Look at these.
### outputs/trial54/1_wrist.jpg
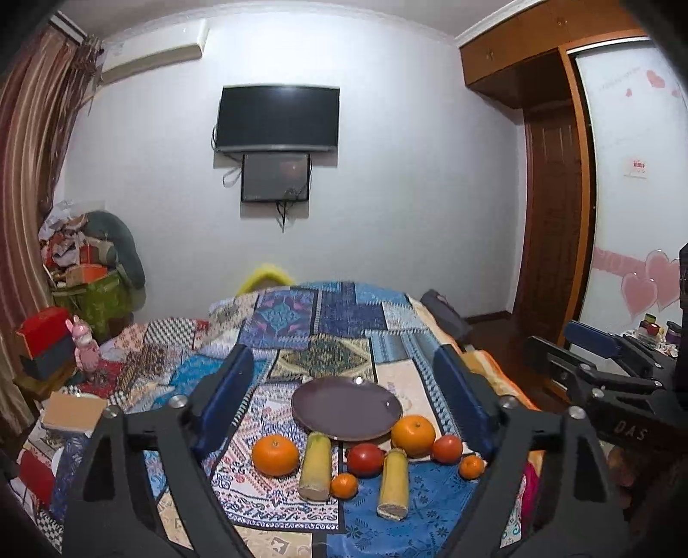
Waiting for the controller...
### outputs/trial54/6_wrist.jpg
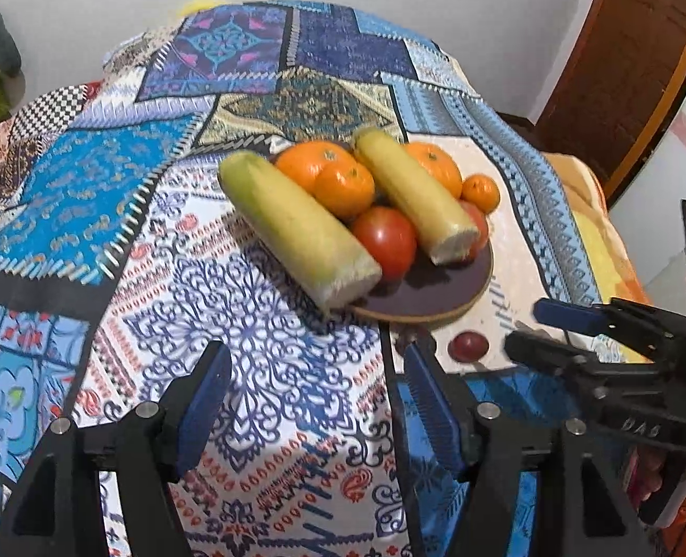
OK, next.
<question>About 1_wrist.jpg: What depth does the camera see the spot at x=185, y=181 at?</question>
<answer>roughly 4 ft</answer>
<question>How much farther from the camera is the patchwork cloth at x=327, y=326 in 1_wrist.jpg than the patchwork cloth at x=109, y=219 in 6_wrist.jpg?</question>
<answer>2 ft</answer>
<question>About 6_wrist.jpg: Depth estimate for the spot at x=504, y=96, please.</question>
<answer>roughly 5 ft</answer>
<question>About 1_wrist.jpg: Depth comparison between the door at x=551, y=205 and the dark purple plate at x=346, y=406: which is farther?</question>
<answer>the door</answer>
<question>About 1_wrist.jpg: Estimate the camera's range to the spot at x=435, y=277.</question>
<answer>roughly 6 ft</answer>
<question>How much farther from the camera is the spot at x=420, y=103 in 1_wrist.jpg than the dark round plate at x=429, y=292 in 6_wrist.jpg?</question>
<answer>4 ft</answer>
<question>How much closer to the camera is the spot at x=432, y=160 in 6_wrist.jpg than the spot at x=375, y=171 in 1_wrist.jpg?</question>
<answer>4 ft</answer>
